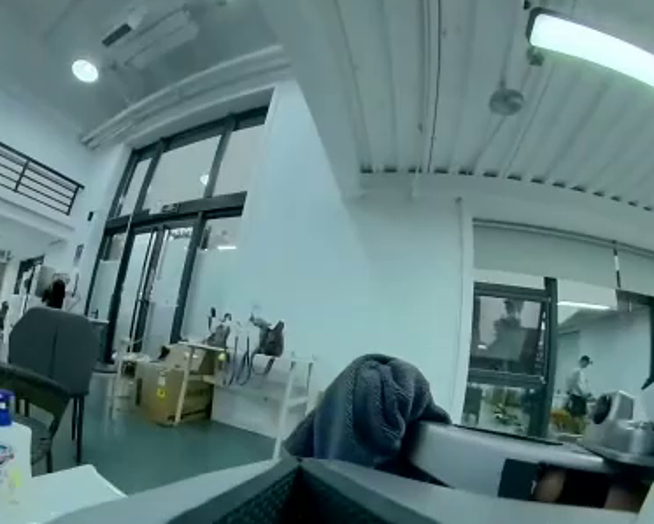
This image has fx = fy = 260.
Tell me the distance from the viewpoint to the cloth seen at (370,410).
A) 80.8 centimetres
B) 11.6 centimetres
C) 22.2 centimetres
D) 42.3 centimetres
B) 11.6 centimetres
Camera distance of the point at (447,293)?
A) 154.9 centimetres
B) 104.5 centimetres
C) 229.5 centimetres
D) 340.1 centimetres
C) 229.5 centimetres
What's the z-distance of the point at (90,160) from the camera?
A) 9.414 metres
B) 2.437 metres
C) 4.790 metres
C) 4.790 metres
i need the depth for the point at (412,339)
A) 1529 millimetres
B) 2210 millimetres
B) 2210 millimetres
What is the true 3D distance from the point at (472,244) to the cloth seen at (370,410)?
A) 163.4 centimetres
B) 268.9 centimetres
B) 268.9 centimetres
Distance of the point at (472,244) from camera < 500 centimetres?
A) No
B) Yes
B) Yes
